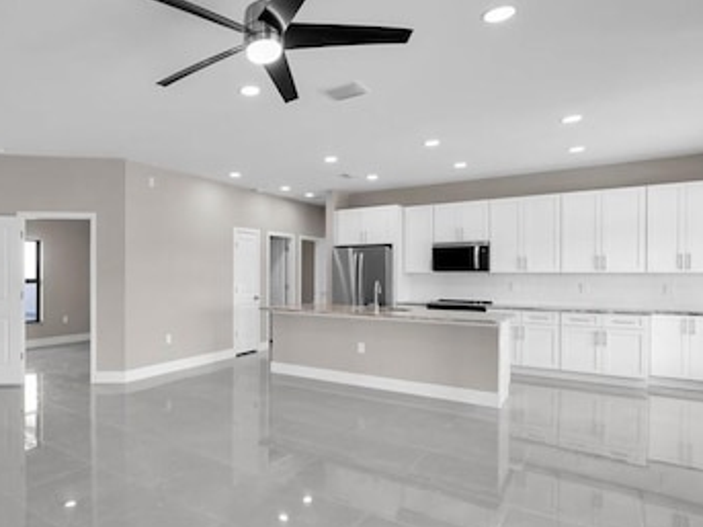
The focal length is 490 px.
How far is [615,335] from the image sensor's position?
21.7ft

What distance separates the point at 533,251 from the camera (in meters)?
7.33

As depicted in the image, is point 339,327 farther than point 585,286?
No

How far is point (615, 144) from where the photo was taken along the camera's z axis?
6.05m

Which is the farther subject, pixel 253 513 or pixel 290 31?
pixel 253 513

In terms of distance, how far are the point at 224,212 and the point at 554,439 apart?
498cm

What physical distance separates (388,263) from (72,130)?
485 centimetres

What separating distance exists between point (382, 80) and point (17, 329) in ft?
15.4

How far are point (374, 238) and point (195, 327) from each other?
309 centimetres

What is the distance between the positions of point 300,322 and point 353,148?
7.37 feet

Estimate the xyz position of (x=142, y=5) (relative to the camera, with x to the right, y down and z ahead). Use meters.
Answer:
(-1.07, -1.31, 2.33)

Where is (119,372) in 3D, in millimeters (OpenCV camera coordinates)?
(-2740, 1285, 5302)

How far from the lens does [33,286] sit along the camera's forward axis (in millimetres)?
7566

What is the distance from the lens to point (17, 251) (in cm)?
495

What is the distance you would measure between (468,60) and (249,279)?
5.23 metres

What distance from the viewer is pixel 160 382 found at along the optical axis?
17.9ft

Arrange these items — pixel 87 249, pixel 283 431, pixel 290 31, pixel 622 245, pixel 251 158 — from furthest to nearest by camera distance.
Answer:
pixel 87 249, pixel 622 245, pixel 251 158, pixel 283 431, pixel 290 31

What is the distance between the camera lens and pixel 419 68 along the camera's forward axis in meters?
3.51

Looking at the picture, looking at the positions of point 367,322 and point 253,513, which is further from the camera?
point 367,322

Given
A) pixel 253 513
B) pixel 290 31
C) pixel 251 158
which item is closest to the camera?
pixel 290 31

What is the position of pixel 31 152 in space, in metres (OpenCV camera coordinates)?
(-3.62, -1.26, 4.89)

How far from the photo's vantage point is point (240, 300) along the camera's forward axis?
7622 millimetres

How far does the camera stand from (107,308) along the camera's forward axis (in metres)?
5.30
